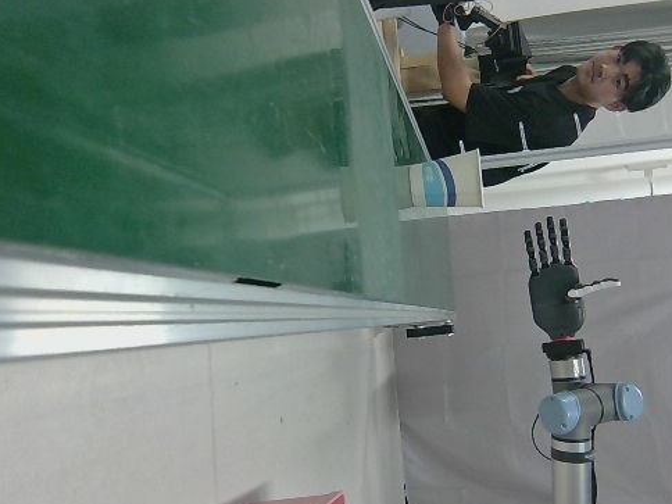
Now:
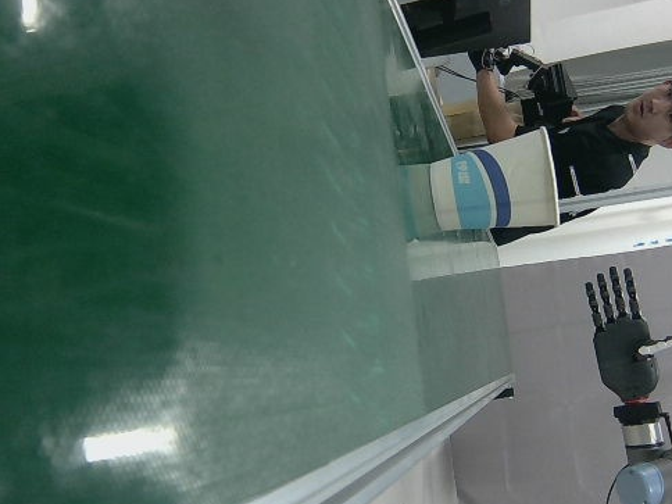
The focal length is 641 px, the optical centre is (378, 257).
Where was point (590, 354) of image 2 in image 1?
[526, 297]
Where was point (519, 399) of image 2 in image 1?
[461, 338]
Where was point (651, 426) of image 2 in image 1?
[575, 362]
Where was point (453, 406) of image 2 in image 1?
[391, 307]
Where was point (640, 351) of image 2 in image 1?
[569, 294]
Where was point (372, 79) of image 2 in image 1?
[331, 22]
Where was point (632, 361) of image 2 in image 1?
[562, 303]
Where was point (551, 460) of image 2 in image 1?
[487, 395]
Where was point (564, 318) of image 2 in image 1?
[505, 265]
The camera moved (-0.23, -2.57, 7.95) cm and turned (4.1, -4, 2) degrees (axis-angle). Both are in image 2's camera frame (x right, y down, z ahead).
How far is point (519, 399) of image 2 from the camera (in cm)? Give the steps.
Match in image 1: (461, 338)
Lens distortion: small
Without the rotation = (461, 338) rotated by (-4.1, 4, -2) degrees = (512, 383)
Disparity in y = 383 - 399 = -16 px
Pixels from centre = 383 - 257 = 126 px
Depth = (focal length · move down - pixels from centre · move ahead) / disparity = (641 · (-2.57) - 126 · 7.95) / (-16) = (-1647.37 - 1001.7) / (-16) = -2649.07 / (-16) = 165.6 cm
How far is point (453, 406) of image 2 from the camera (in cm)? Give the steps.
Match in image 1: (391, 307)
Lens distortion: small
Without the rotation = (391, 307) rotated by (-4.1, 4, -2) degrees = (439, 353)
Disparity in y = 353 - 406 = -53 px
Pixels from centre = 353 - 257 = 96 px
Depth = (focal length · move down - pixels from centre · move ahead) / disparity = (641 · (-2.57) - 96 · 7.95) / (-53) = (-1647.37 - 763.2) / (-53) = -2410.57 / (-53) = 45.5 cm
